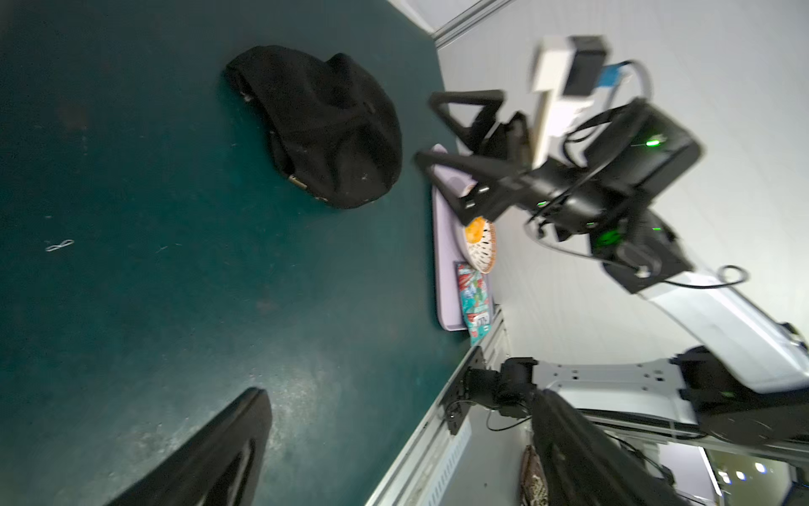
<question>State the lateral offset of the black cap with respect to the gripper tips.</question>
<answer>About 2.7 in to the left, I think.</answer>
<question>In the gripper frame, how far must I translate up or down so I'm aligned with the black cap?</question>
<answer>Should be 2.4 in up.</answer>
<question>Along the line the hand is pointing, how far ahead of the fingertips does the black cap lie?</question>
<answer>That'd be 9.9 in.</answer>
